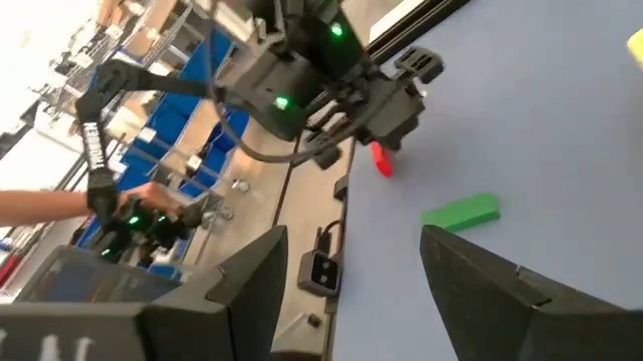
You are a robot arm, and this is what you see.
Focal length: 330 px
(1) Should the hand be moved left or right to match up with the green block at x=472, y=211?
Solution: right
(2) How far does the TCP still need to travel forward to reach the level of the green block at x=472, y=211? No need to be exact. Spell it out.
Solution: eighteen centimetres
